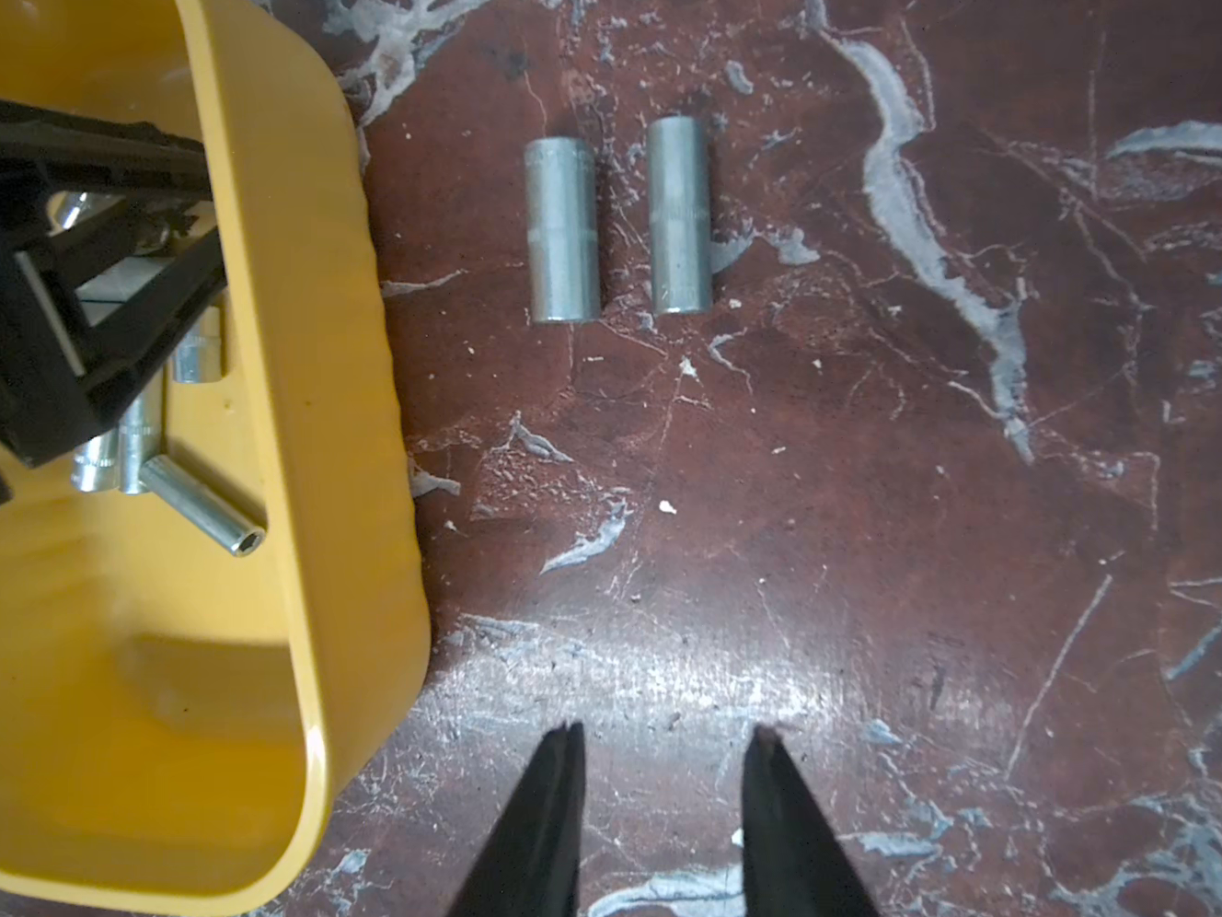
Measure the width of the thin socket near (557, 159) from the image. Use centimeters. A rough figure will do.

To grasp the thin socket near (557, 159), the gripper must open about 2 cm.

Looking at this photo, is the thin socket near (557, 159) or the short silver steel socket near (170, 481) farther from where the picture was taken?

Given the thin socket near (557, 159) and the short silver steel socket near (170, 481), the farther one from the lens is the short silver steel socket.

